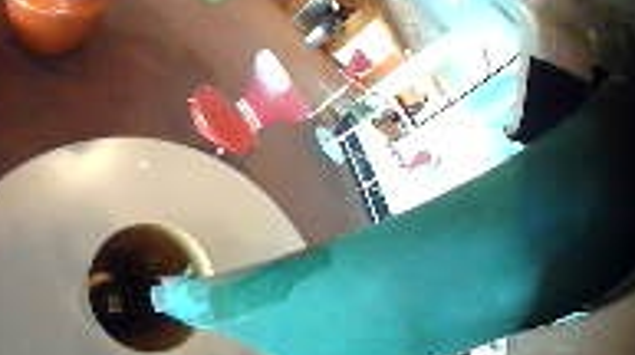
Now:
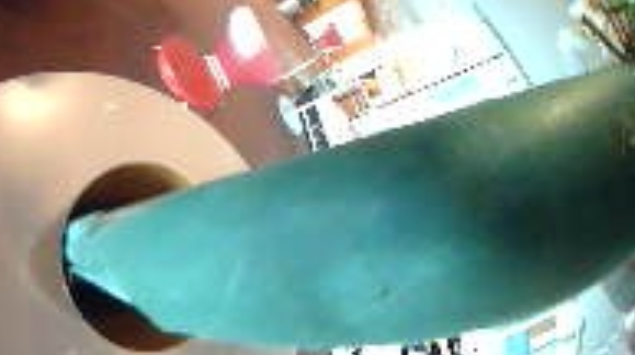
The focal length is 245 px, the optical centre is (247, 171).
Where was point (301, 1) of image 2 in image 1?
[327, 30]
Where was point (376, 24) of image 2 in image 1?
[404, 39]
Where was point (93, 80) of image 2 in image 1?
[126, 142]
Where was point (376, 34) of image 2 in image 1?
[406, 50]
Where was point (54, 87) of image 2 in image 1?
[94, 152]
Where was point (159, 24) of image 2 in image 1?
[190, 75]
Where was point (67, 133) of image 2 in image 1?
[107, 190]
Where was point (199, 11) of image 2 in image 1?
[226, 57]
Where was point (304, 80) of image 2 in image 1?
[340, 109]
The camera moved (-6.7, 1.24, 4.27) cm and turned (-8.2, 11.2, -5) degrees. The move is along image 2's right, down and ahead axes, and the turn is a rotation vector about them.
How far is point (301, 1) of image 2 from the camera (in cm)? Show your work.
Same point in image 1: (327, 30)
Lens distortion: too large to triangulate
Estimated depth ≈ 574.9 cm
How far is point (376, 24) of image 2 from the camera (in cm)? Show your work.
Same point in image 1: (404, 39)
Lens distortion: too large to triangulate
Estimated depth ≈ 533.2 cm
